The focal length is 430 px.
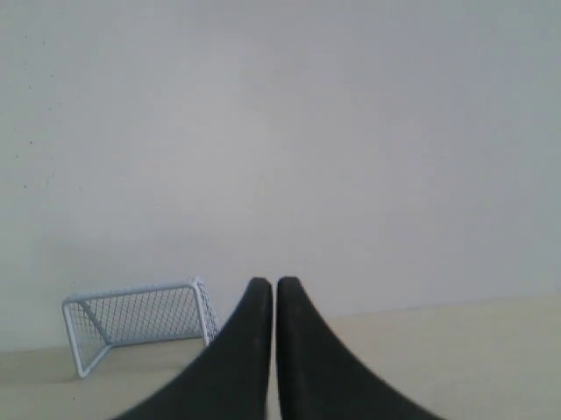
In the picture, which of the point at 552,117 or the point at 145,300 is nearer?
the point at 552,117

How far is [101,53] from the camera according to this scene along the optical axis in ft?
2.07

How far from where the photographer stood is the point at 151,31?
2.037 ft

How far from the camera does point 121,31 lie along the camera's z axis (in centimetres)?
62.3

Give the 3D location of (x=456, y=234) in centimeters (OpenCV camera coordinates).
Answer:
(26.8, 6.6, 65.9)

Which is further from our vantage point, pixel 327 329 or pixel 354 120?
pixel 354 120

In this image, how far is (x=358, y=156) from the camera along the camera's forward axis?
64.1cm

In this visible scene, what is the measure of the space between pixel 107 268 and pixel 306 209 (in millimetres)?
339

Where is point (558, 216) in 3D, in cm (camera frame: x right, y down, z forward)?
(41.2, 3.7, 64.2)

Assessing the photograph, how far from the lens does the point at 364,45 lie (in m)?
0.61

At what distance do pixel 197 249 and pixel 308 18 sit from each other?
38.6 centimetres

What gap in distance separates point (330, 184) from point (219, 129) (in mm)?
186

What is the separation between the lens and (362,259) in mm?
677

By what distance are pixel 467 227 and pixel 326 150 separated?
24.3 cm

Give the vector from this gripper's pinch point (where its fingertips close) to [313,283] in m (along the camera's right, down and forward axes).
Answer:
(0.055, 0.115, 0.572)

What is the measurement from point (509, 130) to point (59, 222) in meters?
0.70

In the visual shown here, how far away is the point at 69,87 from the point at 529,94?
660mm

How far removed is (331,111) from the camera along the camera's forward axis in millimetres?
629

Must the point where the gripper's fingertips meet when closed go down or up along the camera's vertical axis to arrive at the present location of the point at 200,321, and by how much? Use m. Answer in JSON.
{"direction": "down", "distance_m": 0.155}

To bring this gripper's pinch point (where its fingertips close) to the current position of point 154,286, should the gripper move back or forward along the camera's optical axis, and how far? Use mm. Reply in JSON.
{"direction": "forward", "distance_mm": 489}

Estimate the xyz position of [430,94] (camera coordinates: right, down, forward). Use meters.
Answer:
(0.215, -0.138, 0.615)

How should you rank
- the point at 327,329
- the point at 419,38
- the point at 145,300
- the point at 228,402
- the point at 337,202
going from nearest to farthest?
the point at 228,402, the point at 327,329, the point at 419,38, the point at 337,202, the point at 145,300

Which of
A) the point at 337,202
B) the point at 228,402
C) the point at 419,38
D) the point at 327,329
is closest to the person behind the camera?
the point at 228,402

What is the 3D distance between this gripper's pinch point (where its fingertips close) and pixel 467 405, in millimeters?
456

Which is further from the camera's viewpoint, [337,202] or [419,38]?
[337,202]

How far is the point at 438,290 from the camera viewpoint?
2.232ft

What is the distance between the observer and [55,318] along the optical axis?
73.7 centimetres
